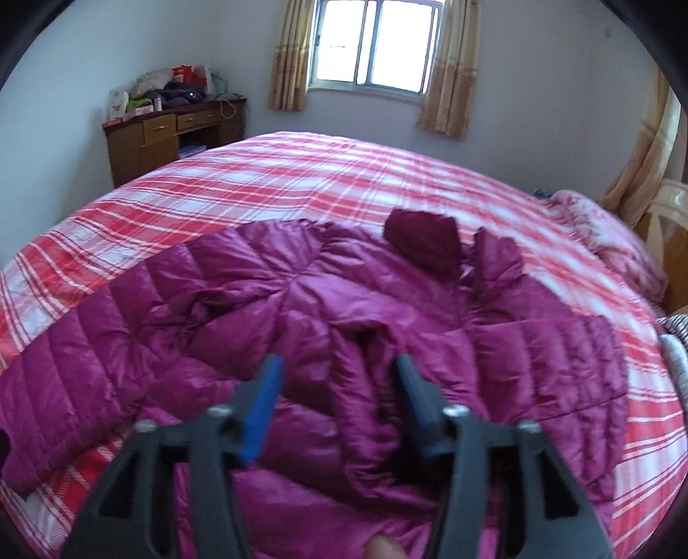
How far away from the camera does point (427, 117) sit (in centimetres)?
152.8

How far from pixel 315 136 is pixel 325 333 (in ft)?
4.092

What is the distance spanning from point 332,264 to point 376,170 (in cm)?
56.7

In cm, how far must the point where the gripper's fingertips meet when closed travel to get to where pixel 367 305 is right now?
10.7

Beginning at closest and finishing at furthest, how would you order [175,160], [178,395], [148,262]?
[178,395] < [148,262] < [175,160]

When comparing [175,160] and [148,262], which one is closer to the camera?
[148,262]

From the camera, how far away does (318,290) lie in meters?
0.235

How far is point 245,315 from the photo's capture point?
0.678 feet

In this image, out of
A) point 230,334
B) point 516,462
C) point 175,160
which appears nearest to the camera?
point 516,462

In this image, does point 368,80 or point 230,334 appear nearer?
point 230,334

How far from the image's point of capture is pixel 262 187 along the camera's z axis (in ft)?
1.685

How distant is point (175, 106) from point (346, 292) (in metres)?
2.042

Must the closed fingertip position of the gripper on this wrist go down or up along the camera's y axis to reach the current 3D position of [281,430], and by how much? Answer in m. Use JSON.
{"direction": "down", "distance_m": 0.049}

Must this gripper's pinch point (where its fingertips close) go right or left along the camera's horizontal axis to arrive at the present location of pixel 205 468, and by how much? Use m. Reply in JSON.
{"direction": "left", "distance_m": 0.034}

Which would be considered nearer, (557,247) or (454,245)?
(454,245)

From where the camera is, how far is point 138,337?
0.627ft

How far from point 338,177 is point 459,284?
449 millimetres

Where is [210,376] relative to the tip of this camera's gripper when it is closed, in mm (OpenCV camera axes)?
(-94, 24, 45)

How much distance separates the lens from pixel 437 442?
6.3 cm

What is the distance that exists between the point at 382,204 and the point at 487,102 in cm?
179.4

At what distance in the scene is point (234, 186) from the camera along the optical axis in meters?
0.510

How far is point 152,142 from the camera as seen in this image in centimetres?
123.0

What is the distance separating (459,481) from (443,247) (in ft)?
0.900

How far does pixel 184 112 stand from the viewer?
1351mm

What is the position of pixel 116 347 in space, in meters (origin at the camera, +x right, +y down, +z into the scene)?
(-0.200, 0.049, 0.176)

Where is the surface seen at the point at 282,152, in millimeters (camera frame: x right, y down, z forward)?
(-182, -482, 802)

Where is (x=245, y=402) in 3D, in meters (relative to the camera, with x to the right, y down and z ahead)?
(-0.030, 0.036, 0.080)
